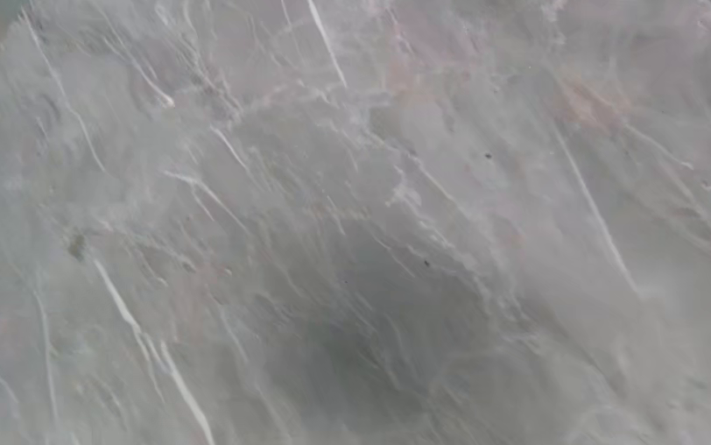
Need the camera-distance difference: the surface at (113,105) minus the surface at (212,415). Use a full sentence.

The surface at (113,105) is farther from the camera than the surface at (212,415) by 4.4 cm.

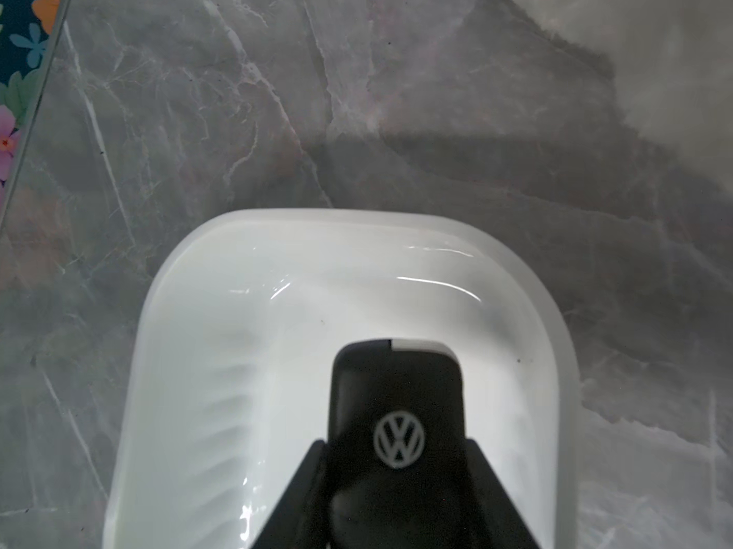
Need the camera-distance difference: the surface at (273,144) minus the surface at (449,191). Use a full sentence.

The surface at (273,144) is farther from the camera than the surface at (449,191) by 3.4 cm.

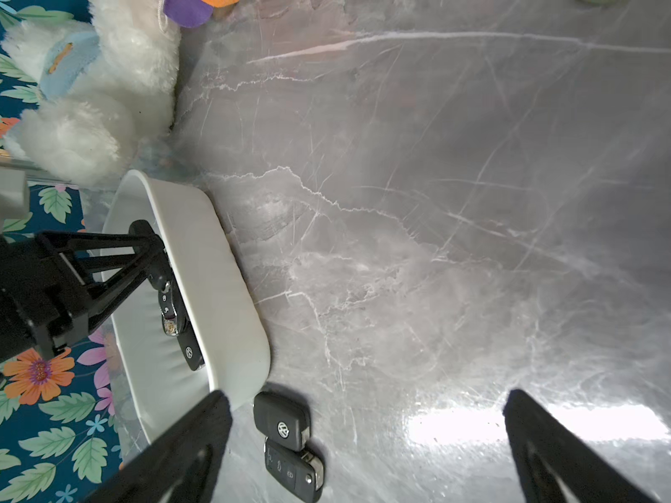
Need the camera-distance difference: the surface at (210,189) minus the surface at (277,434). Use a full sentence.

The surface at (210,189) is farther from the camera than the surface at (277,434) by 7.2 cm.

